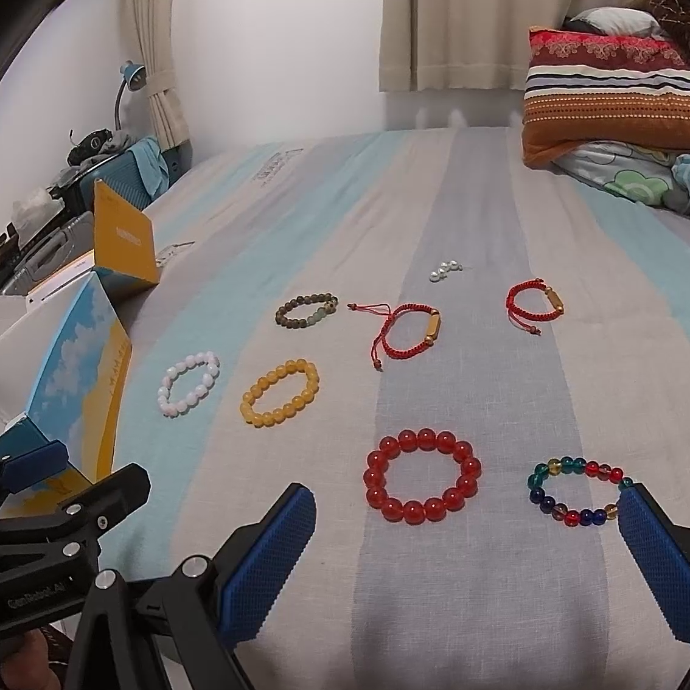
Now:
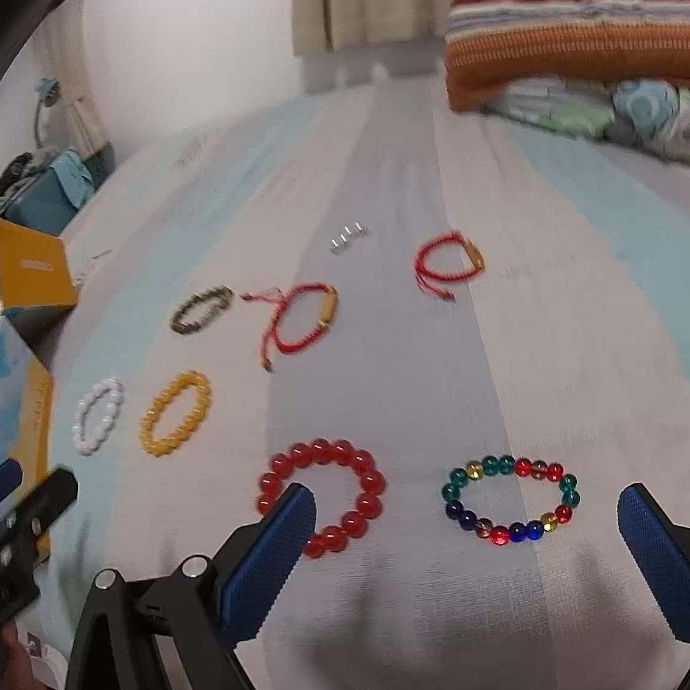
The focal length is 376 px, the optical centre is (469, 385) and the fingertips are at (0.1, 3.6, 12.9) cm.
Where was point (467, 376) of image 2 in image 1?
[551, 395]
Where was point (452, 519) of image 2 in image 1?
[534, 503]
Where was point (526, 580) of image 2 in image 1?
[592, 554]
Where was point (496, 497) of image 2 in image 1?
[570, 489]
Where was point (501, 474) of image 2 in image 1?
[574, 472]
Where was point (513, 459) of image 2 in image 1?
[585, 461]
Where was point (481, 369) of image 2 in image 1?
[562, 390]
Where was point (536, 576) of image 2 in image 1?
[599, 552]
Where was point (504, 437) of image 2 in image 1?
[578, 444]
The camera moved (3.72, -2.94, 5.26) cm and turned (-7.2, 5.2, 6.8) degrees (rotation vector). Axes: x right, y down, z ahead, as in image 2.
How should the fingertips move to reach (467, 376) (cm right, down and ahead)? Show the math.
Match in image 1: (551, 395)
Lens distortion: small
Corrected for the turn = (551, 395) rotated by (7.2, -5.2, -6.8) degrees = (514, 340)
Parallax in x = 514 - 467 = 47 px
Pixels from centre = 514 - 469 = 45 px
Depth = (focal length * move right - pixels from centre * move ahead) / parallax = (376 * 3.72 - 45 * 5.26) / 47 = (1398.72 - 236.7) / 47 = 1162.02 / 47 = 24.7 cm
Right of the camera = (x - centre x) * depth / focal length = (467 - 469) * 24.7 / 376 = -0.1 cm
Down from the camera = (y - centre y) * depth / focal length = (376 - 385) * 24.7 / 376 = -0.6 cm
From the fingertips = (right, down, depth) - fingertips = (-0.1, -0.6, 24.7) - (0.1, 3.6, 12.9) = (-0.2, -4.2, 11.8) cm
Would the fingertips close on that exact spot? no
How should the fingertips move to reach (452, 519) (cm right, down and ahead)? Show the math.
Match in image 1: (534, 503)
Lens distortion: small
Corrected for the turn = (534, 503) rotated by (7.2, -5.2, -6.8) degrees = (508, 446)
Parallax in y = 446 - 519 = -73 px
Pixels from centre = 446 - 385 = 61 px
Depth = (focal length * move down - pixels from centre * move ahead) / parallax = (376 * (-2.94) - 61 * 5.26) / (-73) = (-1105.44 - 320.86) / (-73) = -1426.3 / (-73) = 19.5 cm
Right of the camera: about -0.9 cm
Down from the camera: about 7.3 cm
From the fingertips = (right, down, depth) - fingertips = (-0.9, 7.3, 19.5) - (0.1, 3.6, 12.9) = (-1.0, 3.7, 6.6) cm
Would the fingertips close on that exact spot? no
